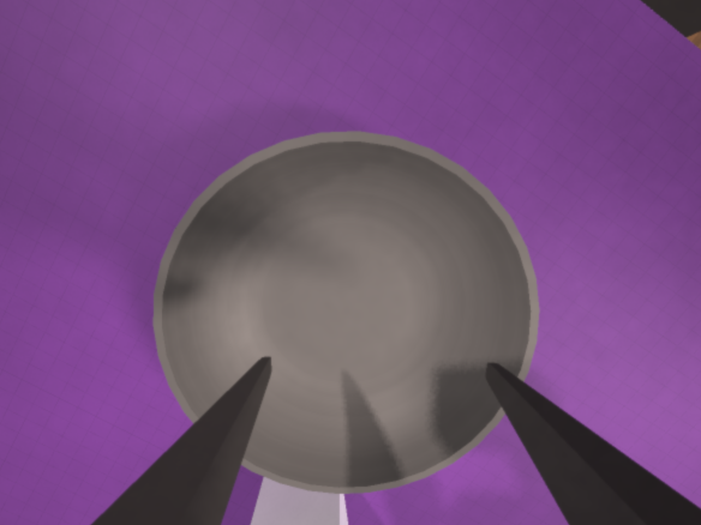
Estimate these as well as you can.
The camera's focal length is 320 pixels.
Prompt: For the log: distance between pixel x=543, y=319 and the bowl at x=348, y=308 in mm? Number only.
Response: 89

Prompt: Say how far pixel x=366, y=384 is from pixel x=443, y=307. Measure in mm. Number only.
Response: 49

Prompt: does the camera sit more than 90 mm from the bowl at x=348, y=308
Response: yes

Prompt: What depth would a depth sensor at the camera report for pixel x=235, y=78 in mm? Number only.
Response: 123

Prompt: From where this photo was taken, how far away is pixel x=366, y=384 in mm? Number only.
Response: 148

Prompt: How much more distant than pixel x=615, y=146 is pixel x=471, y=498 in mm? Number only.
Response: 36

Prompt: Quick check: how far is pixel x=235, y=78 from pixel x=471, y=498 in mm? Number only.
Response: 225

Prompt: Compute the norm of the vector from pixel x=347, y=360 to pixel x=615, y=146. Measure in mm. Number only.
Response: 144

